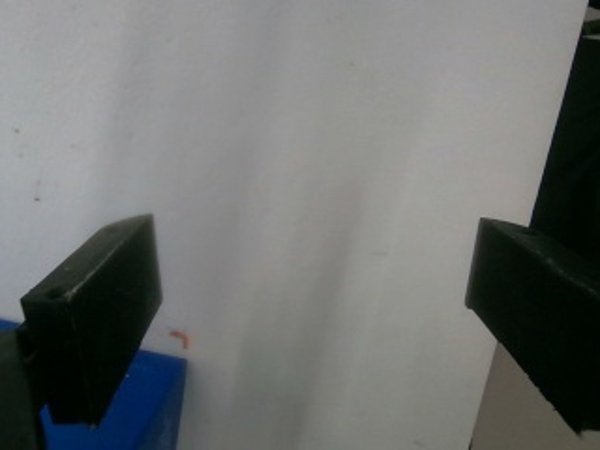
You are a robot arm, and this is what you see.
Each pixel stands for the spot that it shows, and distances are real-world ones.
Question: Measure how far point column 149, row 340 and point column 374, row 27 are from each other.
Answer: approx. 17.4 cm

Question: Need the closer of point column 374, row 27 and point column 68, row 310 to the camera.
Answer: point column 68, row 310

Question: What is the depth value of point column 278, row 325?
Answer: approx. 19.1 cm

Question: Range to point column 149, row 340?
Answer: approx. 19.1 cm

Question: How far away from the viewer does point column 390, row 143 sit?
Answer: approx. 17.9 cm

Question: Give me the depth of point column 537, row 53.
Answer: approx. 17.5 cm

